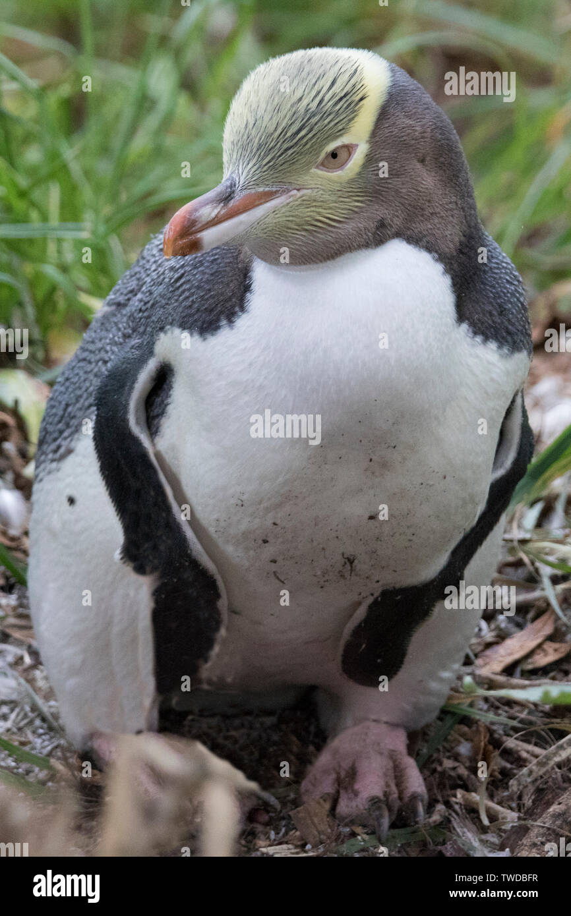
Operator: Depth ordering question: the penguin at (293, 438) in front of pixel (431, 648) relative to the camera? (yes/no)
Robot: Yes.
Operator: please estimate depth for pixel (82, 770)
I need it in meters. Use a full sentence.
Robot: Along the camera's viewing axis, pixel (82, 770) is 1.062 m out.
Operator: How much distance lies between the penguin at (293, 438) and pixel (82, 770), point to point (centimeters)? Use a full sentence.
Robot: Measured in 3D, the distance from the penguin at (293, 438) to pixel (82, 770) is 29.1 cm.
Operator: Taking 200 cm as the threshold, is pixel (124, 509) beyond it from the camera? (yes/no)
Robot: No.
